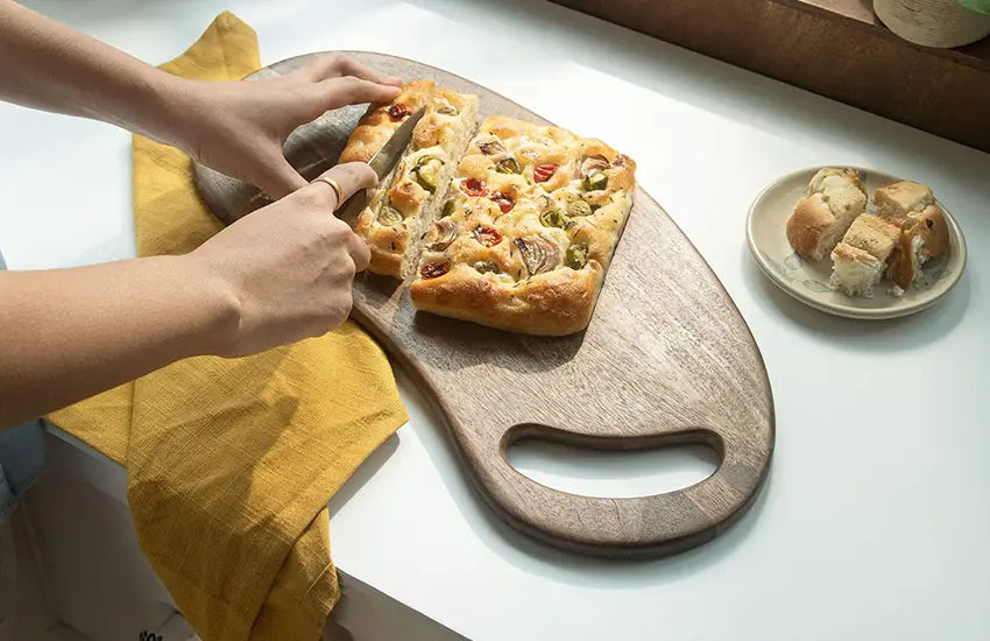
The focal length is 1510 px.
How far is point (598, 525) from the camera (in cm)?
98.3
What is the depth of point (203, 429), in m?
1.019
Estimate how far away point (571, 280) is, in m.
1.070
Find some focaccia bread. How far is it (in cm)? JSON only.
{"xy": [527, 230], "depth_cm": 110.2}
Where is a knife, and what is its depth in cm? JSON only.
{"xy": [381, 167], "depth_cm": 113.5}
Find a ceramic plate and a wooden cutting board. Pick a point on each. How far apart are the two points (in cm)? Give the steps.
Ceramic plate: at (820, 270), depth ≈ 113.1 cm
Wooden cutting board: at (578, 378), depth ≈ 105.7 cm
Difference in the image plane ≈ 20.2 cm
Depth difference = 113.1 − 105.7 = 7.4 cm
Distance = √(difference in the image plane² + depth difference²) = √(20.2² + 7.4²) = 21.5 cm
